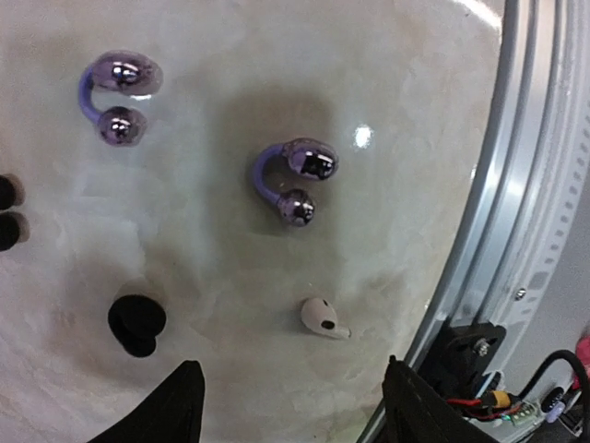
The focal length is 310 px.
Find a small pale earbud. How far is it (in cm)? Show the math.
Location: (318, 316)
Endpoints: (313, 331), (335, 312)
Size in the image = sqrt((335 - 313)**2 + (331 - 312)**2) = 29 px
Real size ~ 1.2 cm
Distance = focal length * real size / size in the image = 310 * 1.2 / 29 = 12.8 cm
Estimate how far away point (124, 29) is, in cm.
7.9
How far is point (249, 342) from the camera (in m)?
0.129
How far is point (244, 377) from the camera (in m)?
0.136
